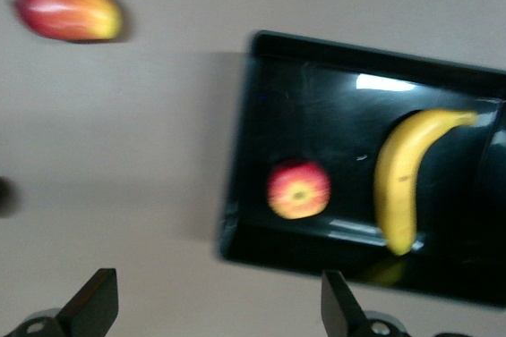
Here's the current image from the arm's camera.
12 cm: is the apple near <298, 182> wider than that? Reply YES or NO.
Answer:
NO
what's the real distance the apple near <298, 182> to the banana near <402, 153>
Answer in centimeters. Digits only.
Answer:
13.0
